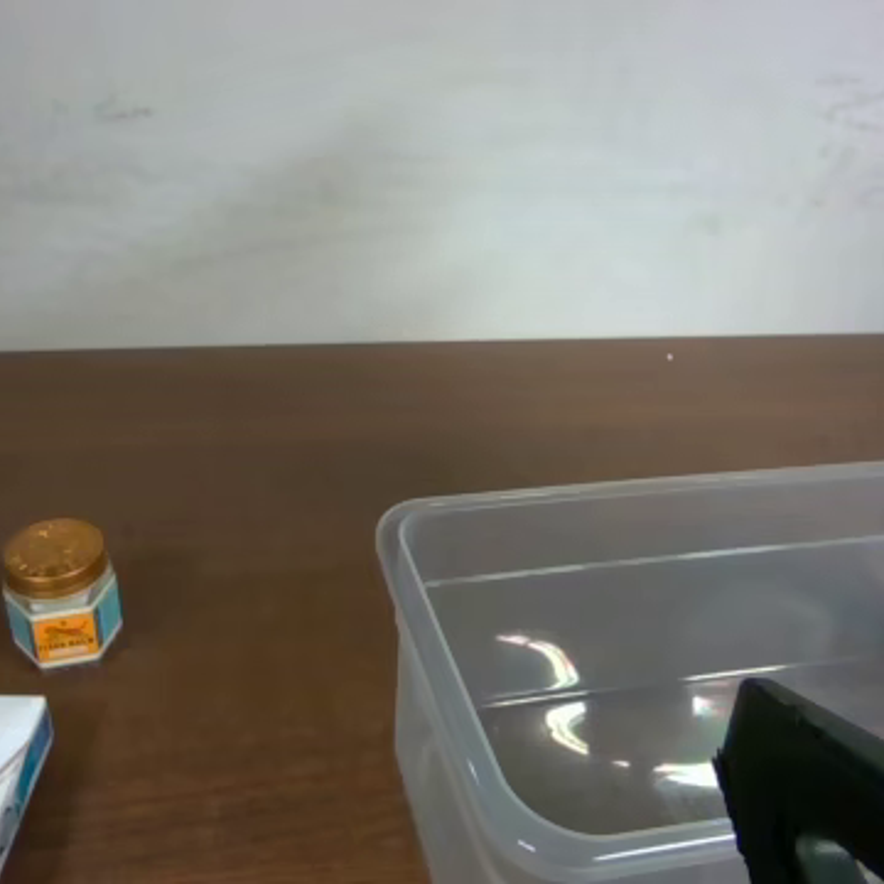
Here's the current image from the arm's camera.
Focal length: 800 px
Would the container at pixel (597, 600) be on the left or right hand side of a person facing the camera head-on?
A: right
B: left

B: left

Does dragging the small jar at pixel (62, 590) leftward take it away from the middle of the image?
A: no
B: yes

B: yes

